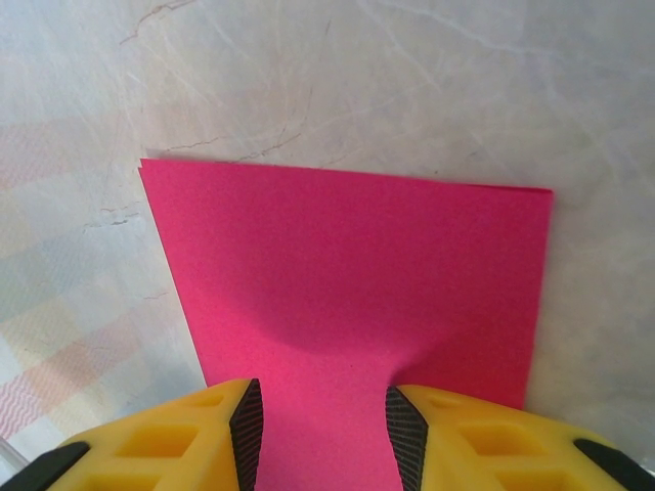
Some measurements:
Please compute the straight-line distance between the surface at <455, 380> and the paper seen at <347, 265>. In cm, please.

3.2 centimetres

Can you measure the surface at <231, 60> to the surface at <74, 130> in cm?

6.8 centimetres

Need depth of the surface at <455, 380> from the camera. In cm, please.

8.0 centimetres

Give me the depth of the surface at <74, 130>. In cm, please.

11.7 centimetres

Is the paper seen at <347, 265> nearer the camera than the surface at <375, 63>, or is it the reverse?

the surface at <375, 63>

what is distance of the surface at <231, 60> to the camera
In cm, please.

7.7 centimetres

